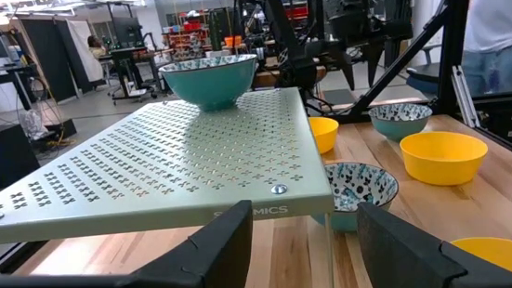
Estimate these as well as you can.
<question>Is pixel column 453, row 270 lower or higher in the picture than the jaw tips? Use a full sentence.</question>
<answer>In the picture, pixel column 453, row 270 appears lower than the jaw tips.</answer>
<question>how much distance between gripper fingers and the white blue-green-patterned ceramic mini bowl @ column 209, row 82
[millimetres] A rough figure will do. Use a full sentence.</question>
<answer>The straight-line distance between the gripper tips and the white blue-green-patterned ceramic mini bowl @ column 209, row 82 is 278 mm.</answer>
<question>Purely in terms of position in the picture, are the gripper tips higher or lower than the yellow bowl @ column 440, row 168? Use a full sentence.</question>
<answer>In the picture, the gripper tips appear lower than the yellow bowl @ column 440, row 168.</answer>
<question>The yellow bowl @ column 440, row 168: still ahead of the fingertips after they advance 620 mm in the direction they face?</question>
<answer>No</answer>
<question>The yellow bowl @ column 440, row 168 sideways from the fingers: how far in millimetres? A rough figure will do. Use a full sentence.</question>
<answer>The lateral move that lines the hand up with the yellow bowl @ column 440, row 168 is 214 mm to the right.</answer>
